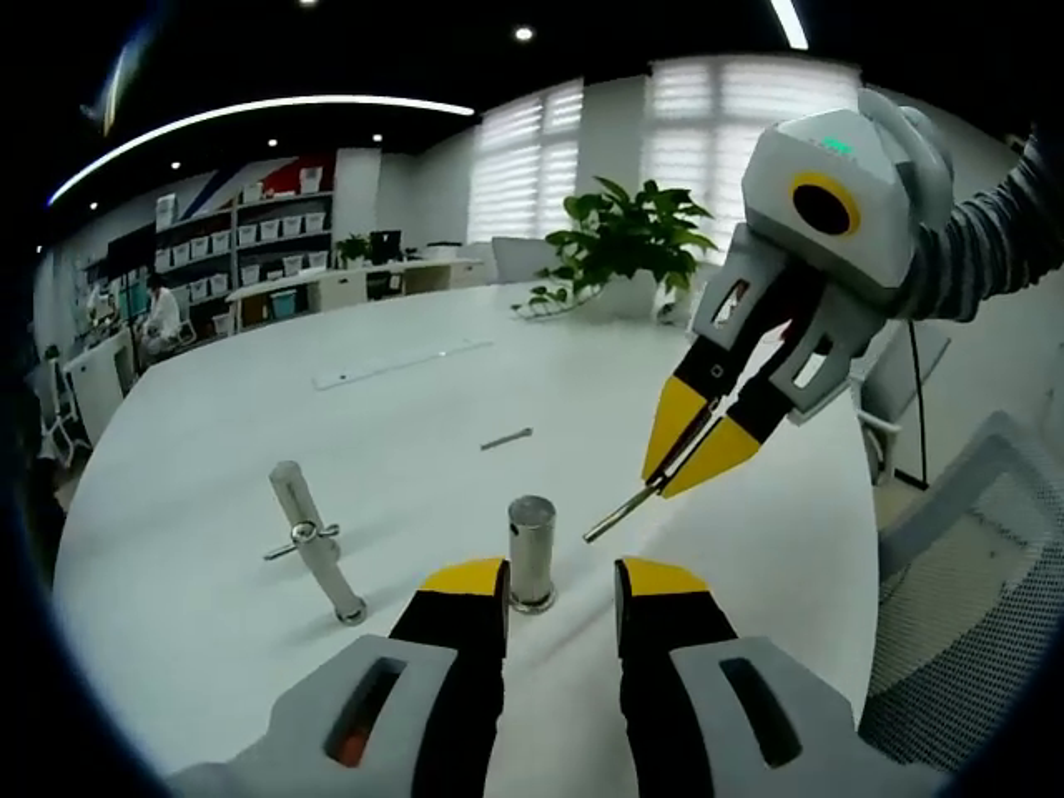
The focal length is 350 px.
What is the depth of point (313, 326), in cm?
66.9
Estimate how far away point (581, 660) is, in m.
0.133
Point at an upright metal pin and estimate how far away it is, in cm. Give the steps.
Location: (532, 554)
Endpoints: (509, 554), (551, 554)
Apparent span = 551 - 509 = 42 px
True span: about 1.8 cm
Depth = focal length * true span / apparent span = 350 * 1.8 / 42 = 15.0 cm
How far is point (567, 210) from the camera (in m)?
0.818
